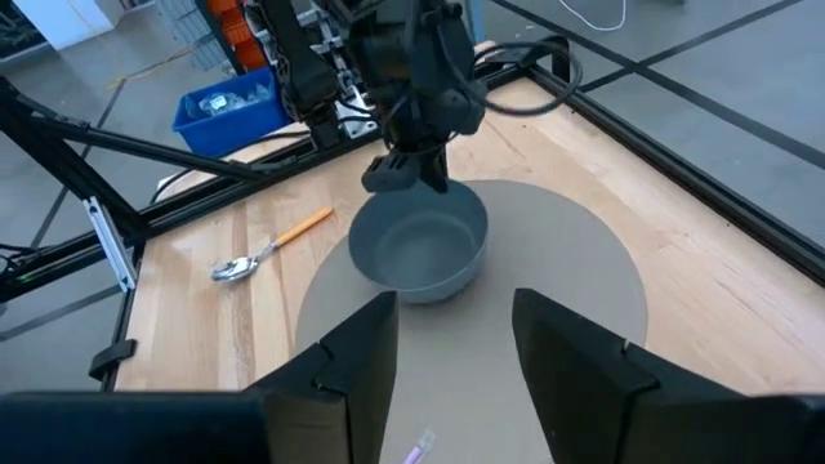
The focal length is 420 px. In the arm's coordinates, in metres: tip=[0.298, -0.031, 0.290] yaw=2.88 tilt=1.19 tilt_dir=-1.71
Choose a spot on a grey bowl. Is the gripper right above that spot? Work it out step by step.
Grey bowl: at (419, 251)
Where the gripper would land: below the picture
Gap right in the picture ≈ -0.090 m
Gap up in the picture ≈ 0.290 m
Picture right, in the arm's axes = (cos(yaw), sin(yaw)) = (cos(2.88), sin(2.88)) = (-0.966, 0.259)
Picture up, in the arm's axes = (-sin(yaw), cos(yaw)) = (-0.259, -0.966)
Move = gap right × picture right + gap up × picture up = -0.090 × (-0.966, 0.259) + 0.290 × (-0.259, -0.966) = (0.012, -0.303) m
New position = tip + move = (0.298, -0.031) + (0.012, -0.303) = (0.310, -0.334) m
Distance to move = √(0.012² + (-0.303)²) = 0.303 m
Lined up (within 0.02 m)? 0.303 ≥ 0.02, so no
